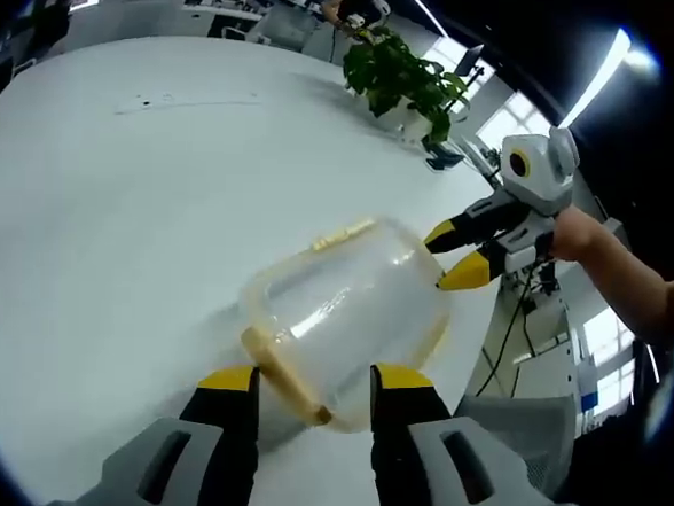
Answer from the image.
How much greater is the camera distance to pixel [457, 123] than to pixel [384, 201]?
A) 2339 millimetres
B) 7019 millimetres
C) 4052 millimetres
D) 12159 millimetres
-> C
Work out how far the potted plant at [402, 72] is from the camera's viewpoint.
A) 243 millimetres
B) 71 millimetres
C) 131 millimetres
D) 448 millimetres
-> D
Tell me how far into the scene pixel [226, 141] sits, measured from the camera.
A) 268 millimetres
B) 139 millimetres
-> A
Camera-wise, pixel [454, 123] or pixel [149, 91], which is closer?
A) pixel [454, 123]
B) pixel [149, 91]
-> B
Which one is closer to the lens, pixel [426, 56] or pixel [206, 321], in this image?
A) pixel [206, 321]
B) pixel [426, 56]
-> A
